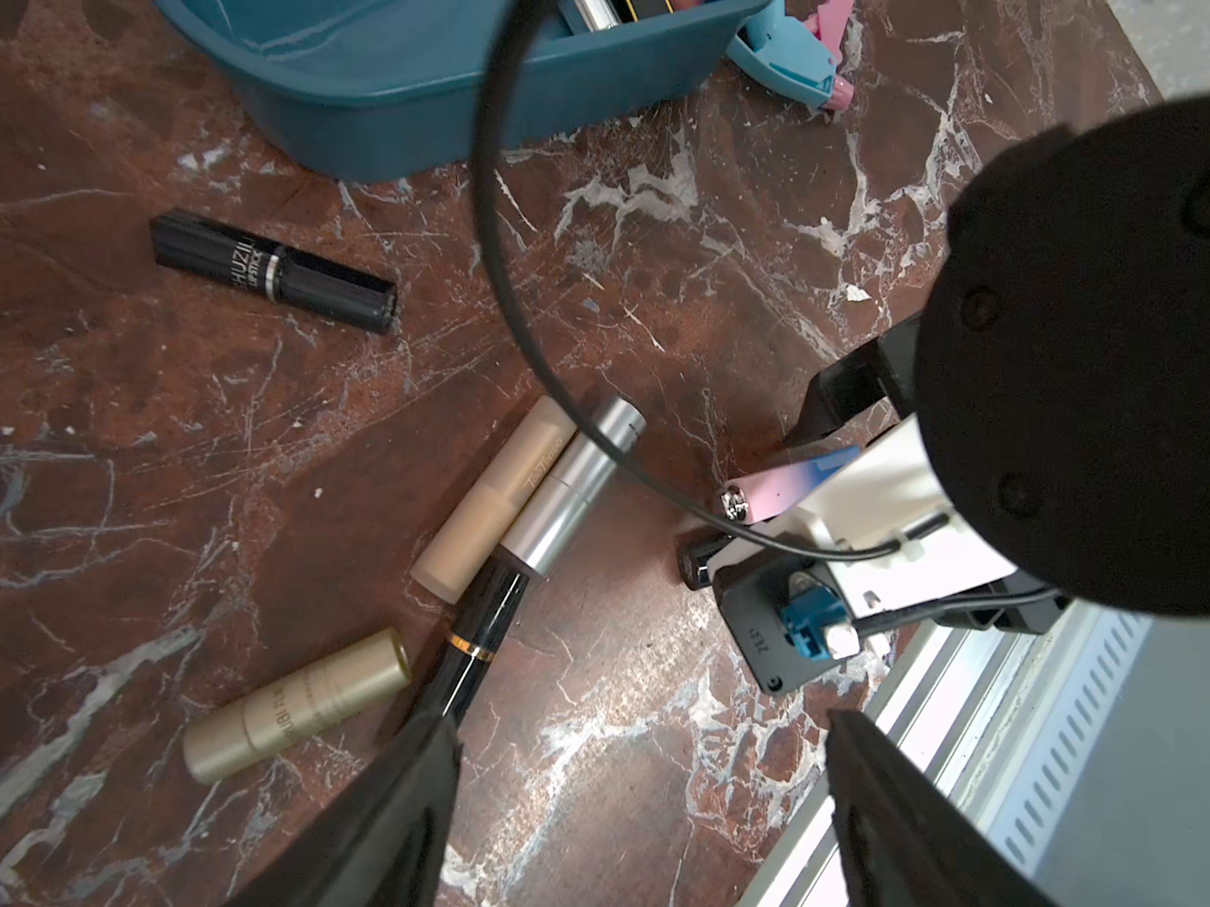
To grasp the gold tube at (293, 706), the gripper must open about 21 mm.
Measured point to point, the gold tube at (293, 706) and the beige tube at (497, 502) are 90 mm apart.
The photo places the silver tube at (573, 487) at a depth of 204 mm.
